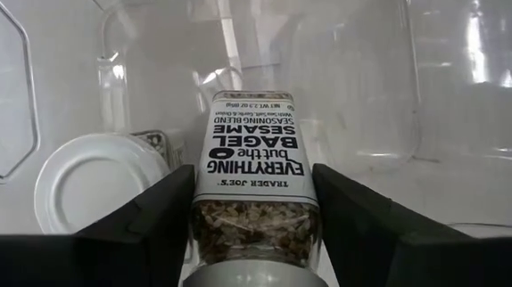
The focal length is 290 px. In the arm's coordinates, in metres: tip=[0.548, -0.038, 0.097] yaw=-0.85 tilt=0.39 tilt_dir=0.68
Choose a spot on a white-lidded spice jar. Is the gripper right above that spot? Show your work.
White-lidded spice jar: pixel (253, 144)
Going straight down, the gripper lands at: (255, 179)
Offset right in the picture ~ -0.002 m
Offset up in the picture ~ 0.013 m
Picture right, in the arm's axes = (cos(yaw), sin(yaw)) = (cos(-0.85), sin(-0.85)) = (0.660, -0.751)
Picture up, in the arm's axes = (-sin(yaw), cos(yaw)) = (0.751, 0.660)
Move = offset right * picture right + offset up * picture up = -0.002 * (0.660, -0.751) + 0.013 * (0.751, 0.660) = (0.008, 0.010) m
New position = tip + move = (0.548, -0.038) + (0.008, 0.010) = (0.556, -0.028) m
Distance to move = sqrt(0.008**2 + 0.010**2) = 0.013 m
Lined up (within 0.02 m)? 0.013 < 0.02, so yes
